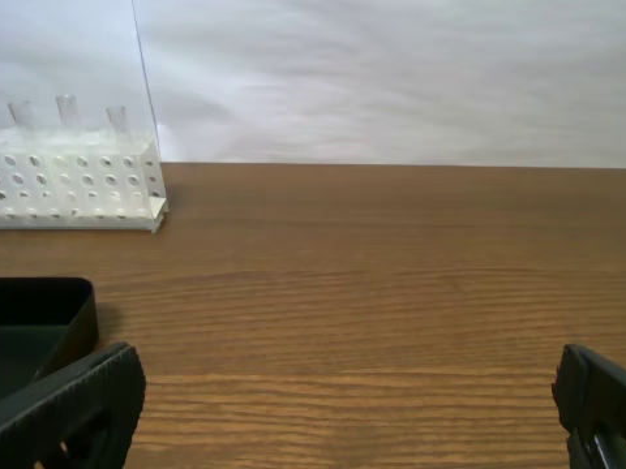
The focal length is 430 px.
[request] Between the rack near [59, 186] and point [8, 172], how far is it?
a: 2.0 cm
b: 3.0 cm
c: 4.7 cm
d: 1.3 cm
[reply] c
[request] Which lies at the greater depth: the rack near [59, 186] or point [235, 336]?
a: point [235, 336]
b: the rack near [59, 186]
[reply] b
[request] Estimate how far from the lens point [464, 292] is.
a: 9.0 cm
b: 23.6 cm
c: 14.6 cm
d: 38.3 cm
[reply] d
